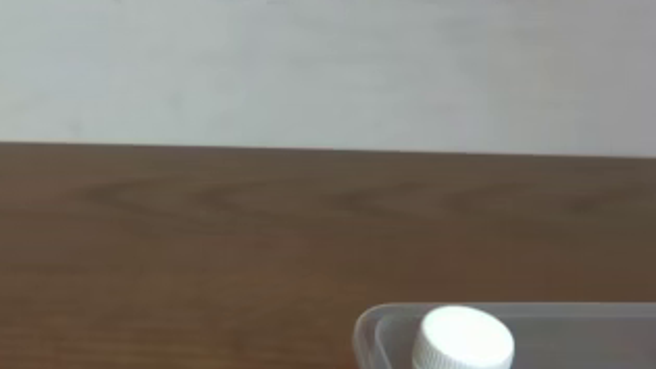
### What's the camera's distance to the surface at x=517, y=88?
approx. 650 millimetres

### From this vantage point, how far off is the surface at x=407, y=180?
approx. 609 millimetres

### Tell me the distance from the viewpoint to the surface at x=571, y=80.
approx. 658 millimetres

